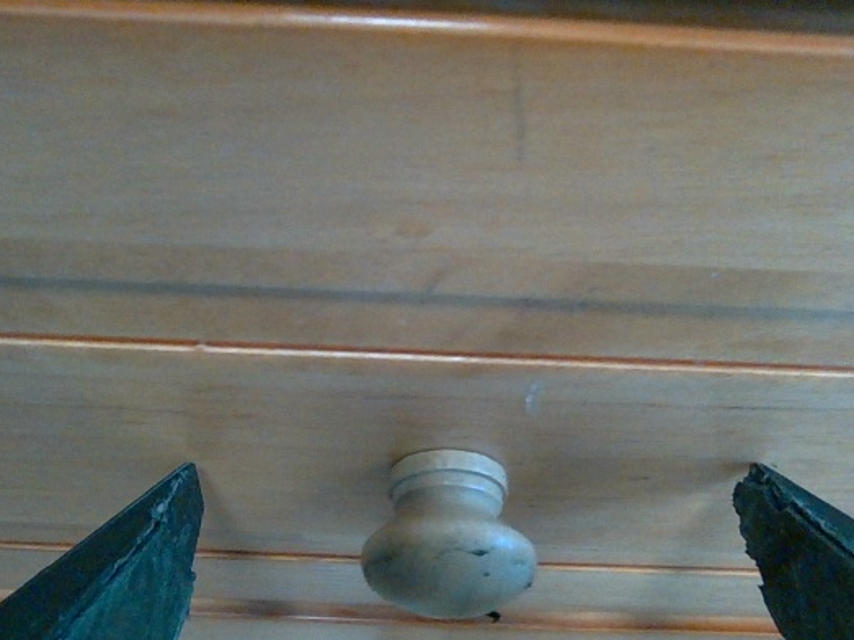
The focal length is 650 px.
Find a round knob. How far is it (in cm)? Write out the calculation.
Pixel: (446, 560)
Edge pixels: (429, 616), (487, 458)
Size in the image = sqrt((487 - 429)^2 + (616 - 458)^2) = 168 px
Physical size: about 2.3 cm
Distance = focal length * physical size / size in the image = 650 * 2.3 / 168 = 8.9 cm
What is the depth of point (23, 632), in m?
0.066
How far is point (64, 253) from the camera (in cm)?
6.7
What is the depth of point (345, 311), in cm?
7.3
